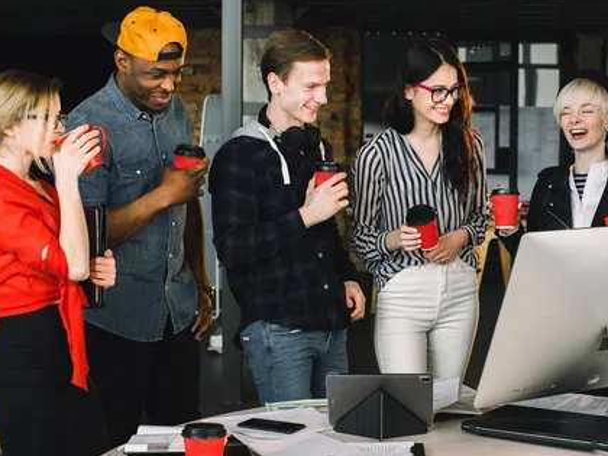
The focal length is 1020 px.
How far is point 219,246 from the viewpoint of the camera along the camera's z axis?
112 inches

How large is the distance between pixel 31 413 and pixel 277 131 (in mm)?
1029

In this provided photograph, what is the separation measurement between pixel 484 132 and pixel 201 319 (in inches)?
353

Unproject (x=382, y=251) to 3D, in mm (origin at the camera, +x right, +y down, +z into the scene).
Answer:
(243, 71, 3142)

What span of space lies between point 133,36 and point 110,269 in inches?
27.3

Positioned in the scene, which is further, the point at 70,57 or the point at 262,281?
the point at 70,57

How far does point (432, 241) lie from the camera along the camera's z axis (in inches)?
117

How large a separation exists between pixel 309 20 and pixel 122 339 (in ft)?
22.7

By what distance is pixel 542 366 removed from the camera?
215 cm

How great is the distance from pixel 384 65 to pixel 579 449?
9429 millimetres

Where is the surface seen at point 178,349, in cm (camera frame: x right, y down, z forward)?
(-37, 36, 303)

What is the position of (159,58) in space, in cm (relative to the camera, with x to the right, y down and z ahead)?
(-41, -48, 294)

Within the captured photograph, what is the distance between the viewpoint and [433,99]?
10.1ft

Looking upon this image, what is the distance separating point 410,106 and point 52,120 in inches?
43.5

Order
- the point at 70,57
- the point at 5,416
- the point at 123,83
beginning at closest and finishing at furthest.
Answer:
the point at 5,416 → the point at 123,83 → the point at 70,57

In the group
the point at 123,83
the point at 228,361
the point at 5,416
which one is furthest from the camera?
the point at 228,361

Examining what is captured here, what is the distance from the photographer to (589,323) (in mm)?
2133

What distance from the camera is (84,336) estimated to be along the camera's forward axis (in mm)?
2789

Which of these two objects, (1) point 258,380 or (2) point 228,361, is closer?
(1) point 258,380

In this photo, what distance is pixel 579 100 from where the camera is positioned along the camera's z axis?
3347 millimetres

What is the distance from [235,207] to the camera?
283 centimetres

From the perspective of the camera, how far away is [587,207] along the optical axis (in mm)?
3320

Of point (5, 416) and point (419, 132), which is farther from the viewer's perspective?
point (419, 132)
